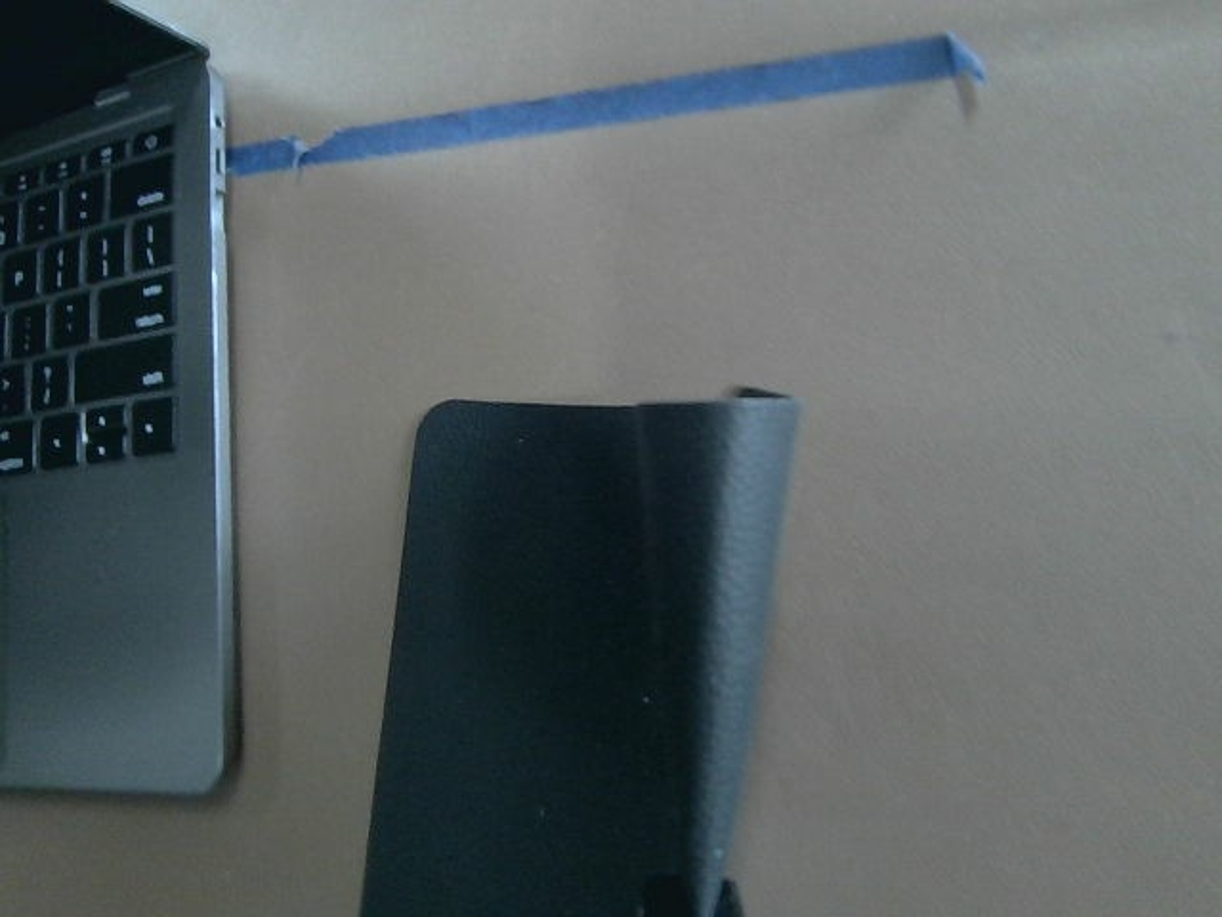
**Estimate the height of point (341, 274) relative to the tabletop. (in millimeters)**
Roughly 0 millimetres

